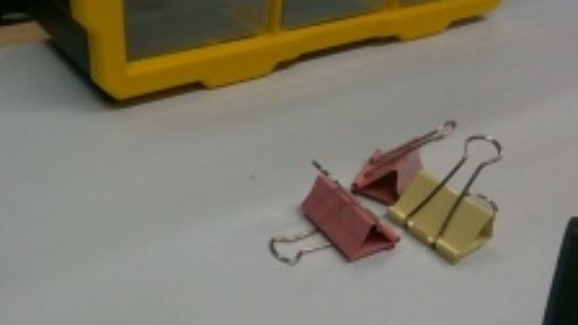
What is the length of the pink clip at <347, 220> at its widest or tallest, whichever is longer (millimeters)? Approximately 43 mm.
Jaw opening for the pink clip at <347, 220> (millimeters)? Looks like 23 mm.
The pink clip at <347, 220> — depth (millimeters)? Roughly 257 mm.
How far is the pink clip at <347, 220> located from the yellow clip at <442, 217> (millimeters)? roughly 46 mm
